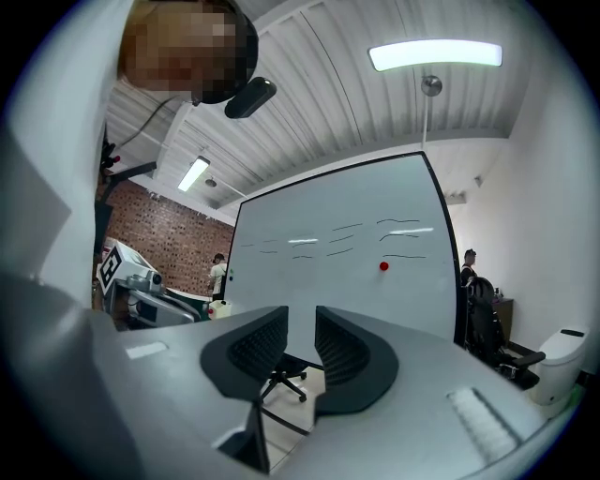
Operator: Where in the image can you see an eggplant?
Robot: No eggplant in this image
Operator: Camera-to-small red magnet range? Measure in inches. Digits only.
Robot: 15.2
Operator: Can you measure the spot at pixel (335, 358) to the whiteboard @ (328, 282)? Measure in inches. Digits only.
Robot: 15.7
